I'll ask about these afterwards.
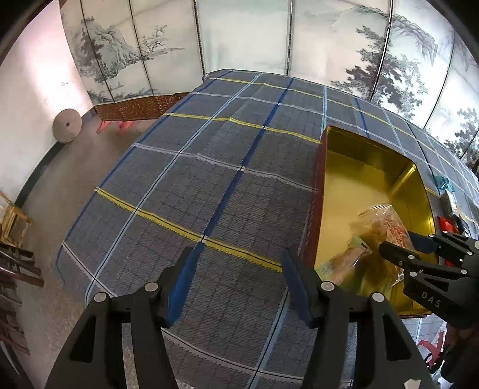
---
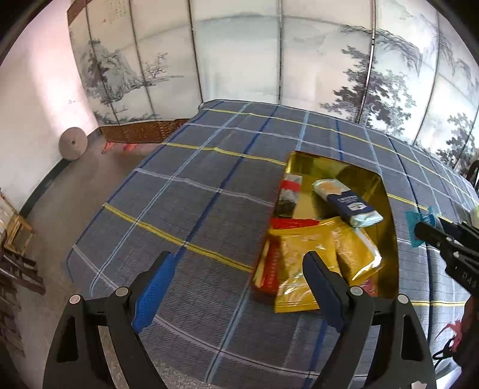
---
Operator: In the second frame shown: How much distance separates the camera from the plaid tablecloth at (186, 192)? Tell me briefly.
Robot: Maybe 31.2 cm.
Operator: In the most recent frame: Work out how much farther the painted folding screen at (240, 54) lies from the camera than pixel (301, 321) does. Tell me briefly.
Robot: Looks like 61.5 cm.
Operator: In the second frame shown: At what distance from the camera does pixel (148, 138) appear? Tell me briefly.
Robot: Approximately 150.0 cm.
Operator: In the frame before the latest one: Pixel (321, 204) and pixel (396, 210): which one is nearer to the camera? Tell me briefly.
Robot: pixel (321, 204)
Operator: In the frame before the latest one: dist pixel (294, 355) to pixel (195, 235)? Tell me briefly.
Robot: About 16.3 cm apart.
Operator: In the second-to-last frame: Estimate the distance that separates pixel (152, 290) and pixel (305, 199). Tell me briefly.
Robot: My estimate is 19.7 cm.
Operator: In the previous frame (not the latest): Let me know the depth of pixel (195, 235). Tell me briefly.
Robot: 19.5 cm from the camera.
